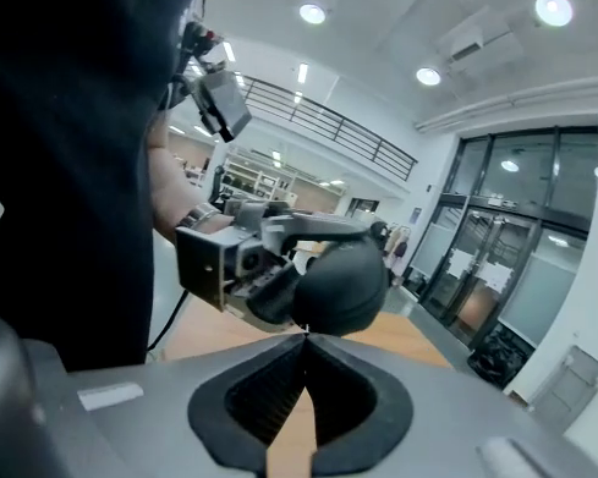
What is the range offset of the surface at (305, 138) behind the surface at (416, 334)?
A. 0.46 m
B. 1.72 m
C. 3.34 m
D. 0.89 m
Answer: C
Give me the depth of the surface at (257, 314).
A. 0.08 m
B. 0.31 m
C. 0.16 m
Answer: C
Distance from the surface at (416, 334) to the surface at (416, 214)?
A. 3.88 m
B. 2.14 m
Answer: A
What's the depth to the surface at (438, 204)?
A. 5.19 m
B. 3.55 m
C. 11.09 m
D. 7.58 m
Answer: B
Estimate how far from the lens the surface at (335, 102) is.
A. 5.93 m
B. 3.76 m
Answer: B
